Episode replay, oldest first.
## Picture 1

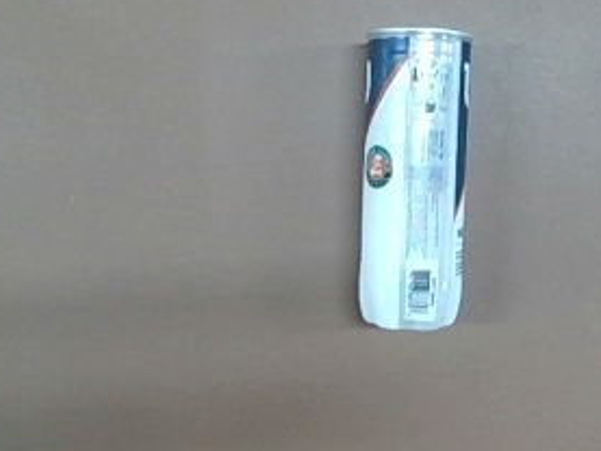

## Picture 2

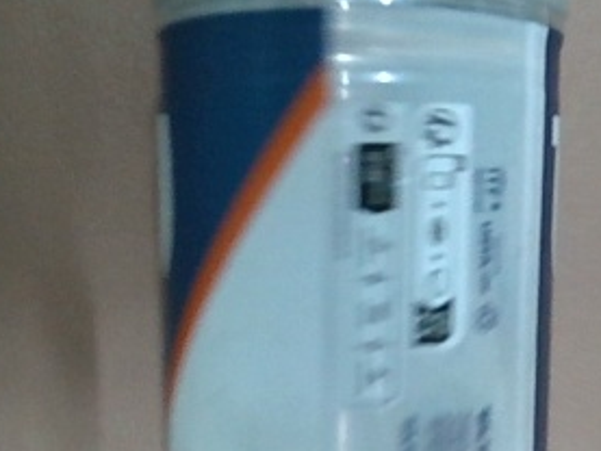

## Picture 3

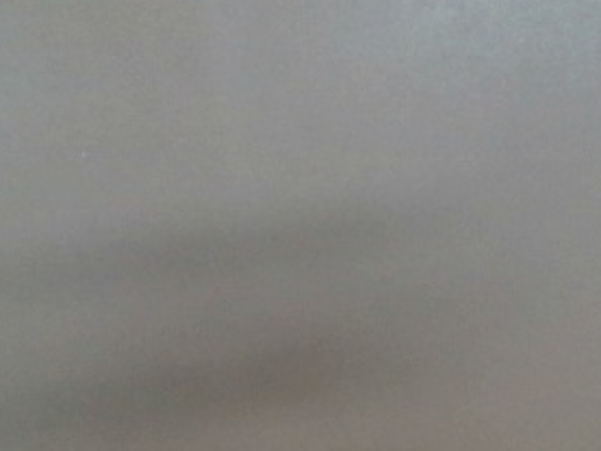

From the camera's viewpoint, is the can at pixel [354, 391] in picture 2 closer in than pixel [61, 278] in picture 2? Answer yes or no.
yes

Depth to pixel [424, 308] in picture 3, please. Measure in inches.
Relative to the camera, pixel [424, 308] in picture 3 sits at a depth of 25.3 inches.

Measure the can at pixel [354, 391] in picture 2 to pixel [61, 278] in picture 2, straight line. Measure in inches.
In the real scene, the can at pixel [354, 391] in picture 2 and pixel [61, 278] in picture 2 are separated by 3.8 inches, point to point.

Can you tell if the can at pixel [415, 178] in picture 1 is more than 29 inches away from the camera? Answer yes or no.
no

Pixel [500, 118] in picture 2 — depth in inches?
Along the camera's viewing axis, pixel [500, 118] in picture 2 is 5.1 inches out.

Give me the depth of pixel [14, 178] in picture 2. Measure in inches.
Measured from the camera, pixel [14, 178] in picture 2 is 7.7 inches away.

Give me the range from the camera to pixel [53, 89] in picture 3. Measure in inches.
From the lens, pixel [53, 89] in picture 3 is about 25.6 inches away.

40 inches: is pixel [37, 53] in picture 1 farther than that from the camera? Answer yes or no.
no

